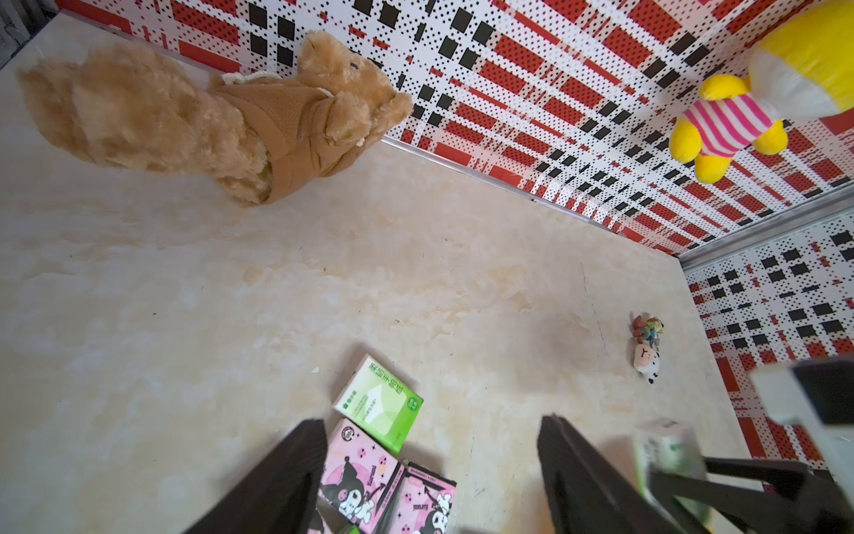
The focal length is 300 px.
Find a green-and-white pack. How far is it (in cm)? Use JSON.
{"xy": [378, 403], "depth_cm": 28.5}
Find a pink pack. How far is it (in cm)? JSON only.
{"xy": [363, 473], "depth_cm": 25.9}
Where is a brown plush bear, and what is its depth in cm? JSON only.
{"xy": [265, 132], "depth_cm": 25.8}
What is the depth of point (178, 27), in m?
0.370
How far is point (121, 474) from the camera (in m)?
0.216
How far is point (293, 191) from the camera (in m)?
0.326
